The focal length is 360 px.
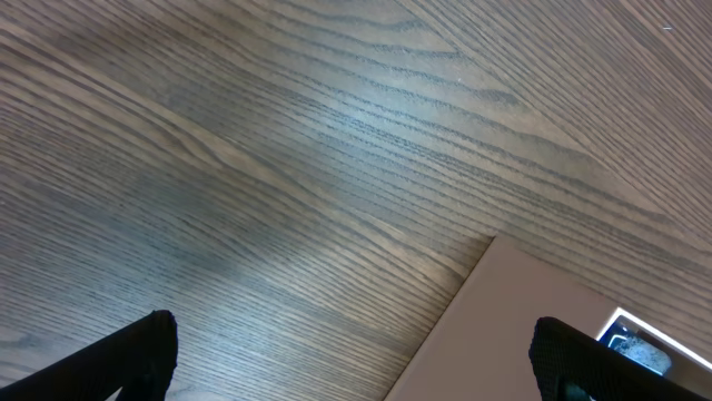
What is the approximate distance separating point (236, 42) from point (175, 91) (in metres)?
0.04

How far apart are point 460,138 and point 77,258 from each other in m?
0.25

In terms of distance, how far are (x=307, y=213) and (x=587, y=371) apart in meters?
0.18

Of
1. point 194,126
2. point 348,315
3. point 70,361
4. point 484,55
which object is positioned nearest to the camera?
point 70,361

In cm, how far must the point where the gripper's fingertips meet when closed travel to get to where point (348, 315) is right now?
16.9

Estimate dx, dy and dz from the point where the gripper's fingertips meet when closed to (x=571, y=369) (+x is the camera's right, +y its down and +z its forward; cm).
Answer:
(4.8, 0.3, -1.7)

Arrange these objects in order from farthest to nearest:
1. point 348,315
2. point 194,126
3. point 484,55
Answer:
1. point 348,315
2. point 484,55
3. point 194,126

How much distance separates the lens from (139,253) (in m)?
0.22

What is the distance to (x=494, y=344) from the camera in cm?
21.8

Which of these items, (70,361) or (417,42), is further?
(417,42)

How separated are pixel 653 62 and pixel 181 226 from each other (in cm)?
34.3

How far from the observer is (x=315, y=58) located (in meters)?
0.21

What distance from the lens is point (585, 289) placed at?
0.977 feet

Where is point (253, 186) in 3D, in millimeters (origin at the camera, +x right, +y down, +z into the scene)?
(-64, -9, 221)

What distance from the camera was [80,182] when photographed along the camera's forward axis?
20.1cm

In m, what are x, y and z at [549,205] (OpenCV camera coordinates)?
(0.144, 0.003, 0.270)

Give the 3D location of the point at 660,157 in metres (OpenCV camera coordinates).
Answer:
(0.238, -0.035, 0.281)

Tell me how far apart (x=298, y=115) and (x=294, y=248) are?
8.5cm

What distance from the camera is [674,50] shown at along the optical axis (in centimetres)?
26.0

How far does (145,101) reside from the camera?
19.7 centimetres

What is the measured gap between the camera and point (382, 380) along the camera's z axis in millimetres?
277

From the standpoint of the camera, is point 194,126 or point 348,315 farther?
point 348,315

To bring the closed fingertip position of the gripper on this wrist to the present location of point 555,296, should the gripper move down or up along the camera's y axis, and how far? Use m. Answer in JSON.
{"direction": "down", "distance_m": 0.019}

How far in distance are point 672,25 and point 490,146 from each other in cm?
15.9

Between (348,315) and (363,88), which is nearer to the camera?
(363,88)

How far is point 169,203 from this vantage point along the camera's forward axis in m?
0.21

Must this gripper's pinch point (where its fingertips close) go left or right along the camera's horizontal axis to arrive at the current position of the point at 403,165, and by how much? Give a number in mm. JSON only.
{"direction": "right", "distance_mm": 31}
